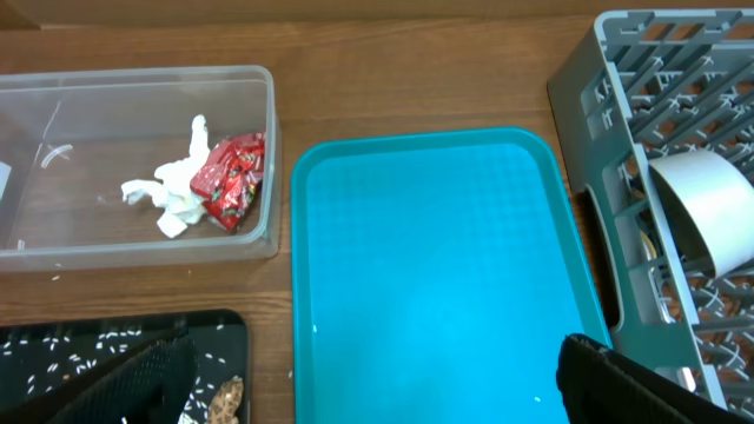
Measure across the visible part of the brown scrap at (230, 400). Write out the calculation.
Actual size ~ 2.5 cm
Edge pixels: (213, 398), (241, 402)
Size in the image = sqrt((241 - 213)**2 + (402 - 398)**2) = 28 px
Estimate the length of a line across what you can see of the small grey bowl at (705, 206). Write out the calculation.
Actual size ~ 10.3 cm
Edge pixels: (690, 152), (733, 269)
Size in the image = sqrt((733 - 690)**2 + (269 - 152)**2) = 125 px
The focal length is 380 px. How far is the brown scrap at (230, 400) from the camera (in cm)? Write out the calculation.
Depth = focal length * actual size / size in the image = 380 * 2.5 / 28 = 33.9 cm
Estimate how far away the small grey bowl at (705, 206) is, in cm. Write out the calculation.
Depth = focal length * actual size / size in the image = 380 * 10.3 / 125 = 31.3 cm
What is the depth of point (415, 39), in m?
0.53
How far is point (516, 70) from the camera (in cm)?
50.8
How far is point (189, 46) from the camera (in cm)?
51.9
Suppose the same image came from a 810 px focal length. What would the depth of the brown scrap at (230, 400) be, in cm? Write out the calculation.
Depth = focal length * actual size / size in the image = 810 * 2.5 / 28 = 72.3 cm
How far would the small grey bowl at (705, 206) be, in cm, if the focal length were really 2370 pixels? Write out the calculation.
Depth = focal length * actual size / size in the image = 2370 * 10.3 / 125 = 195.3 cm
